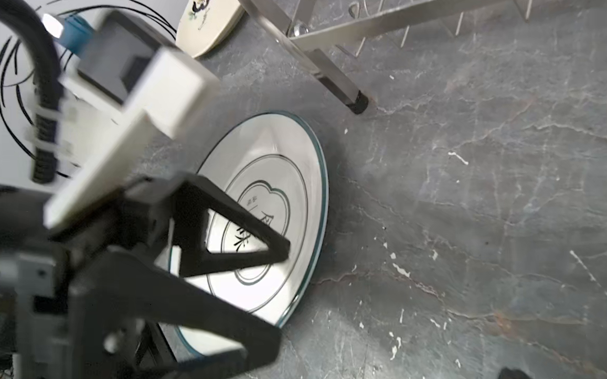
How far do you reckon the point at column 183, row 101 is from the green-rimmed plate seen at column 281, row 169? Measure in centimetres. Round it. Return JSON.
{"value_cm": 17}

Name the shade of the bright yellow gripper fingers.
They're black, not yellow.

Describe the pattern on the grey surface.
It has a marbled look with thin, pale, vein-like lines.

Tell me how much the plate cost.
Can't tell from the photo.

